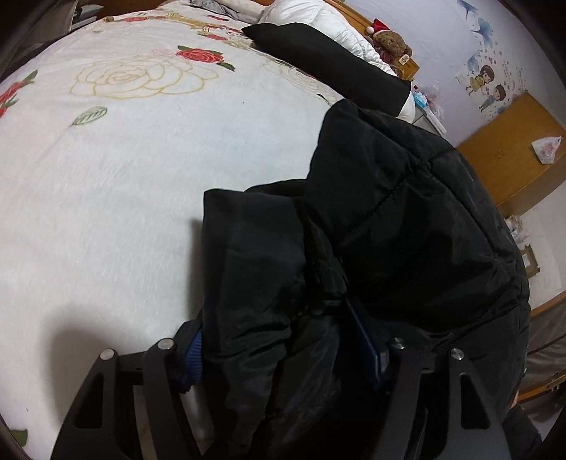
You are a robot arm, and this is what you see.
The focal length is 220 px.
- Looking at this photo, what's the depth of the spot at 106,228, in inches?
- The depth is 3.5 inches.
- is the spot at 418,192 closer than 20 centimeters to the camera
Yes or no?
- Yes
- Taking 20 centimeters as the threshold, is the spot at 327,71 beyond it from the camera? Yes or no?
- Yes
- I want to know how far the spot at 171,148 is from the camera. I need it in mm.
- Approximately 134 millimeters.
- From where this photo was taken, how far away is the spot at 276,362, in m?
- 0.086 meters.
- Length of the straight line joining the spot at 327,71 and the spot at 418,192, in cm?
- It's about 58.3 centimeters.
